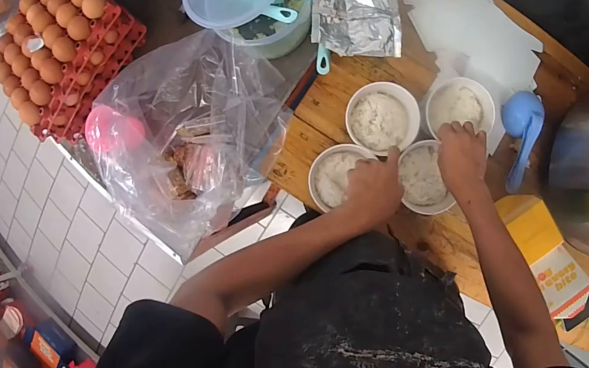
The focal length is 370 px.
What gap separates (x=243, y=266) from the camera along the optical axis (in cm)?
43.4

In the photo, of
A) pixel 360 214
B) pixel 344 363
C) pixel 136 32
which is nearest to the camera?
pixel 344 363

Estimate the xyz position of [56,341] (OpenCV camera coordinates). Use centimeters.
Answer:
(-99.9, 67.7, 119.3)

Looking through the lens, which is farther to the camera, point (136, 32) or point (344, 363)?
point (136, 32)

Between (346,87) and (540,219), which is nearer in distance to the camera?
(540,219)

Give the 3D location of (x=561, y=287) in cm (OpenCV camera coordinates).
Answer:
(44.2, 20.1, 49.9)

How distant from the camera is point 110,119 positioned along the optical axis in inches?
17.92

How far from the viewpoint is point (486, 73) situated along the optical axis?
632mm

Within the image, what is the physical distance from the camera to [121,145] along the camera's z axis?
0.47 meters

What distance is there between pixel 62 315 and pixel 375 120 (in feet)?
5.65

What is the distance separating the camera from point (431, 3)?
2.093 ft

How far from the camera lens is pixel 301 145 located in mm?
689

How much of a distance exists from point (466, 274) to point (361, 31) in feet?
1.68

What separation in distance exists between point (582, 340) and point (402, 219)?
1.853ft

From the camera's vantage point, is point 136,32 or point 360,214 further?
point 136,32

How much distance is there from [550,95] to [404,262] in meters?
0.51

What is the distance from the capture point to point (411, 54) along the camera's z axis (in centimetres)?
66.5

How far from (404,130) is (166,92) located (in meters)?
0.43

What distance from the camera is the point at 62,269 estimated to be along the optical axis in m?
1.43

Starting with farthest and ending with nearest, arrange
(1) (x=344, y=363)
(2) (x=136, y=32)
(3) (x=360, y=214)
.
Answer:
(2) (x=136, y=32), (3) (x=360, y=214), (1) (x=344, y=363)

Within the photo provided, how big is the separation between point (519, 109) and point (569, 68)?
0.19 meters

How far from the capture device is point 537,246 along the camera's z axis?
0.50 m

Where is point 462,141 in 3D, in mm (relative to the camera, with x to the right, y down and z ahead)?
(255, -61, 522)
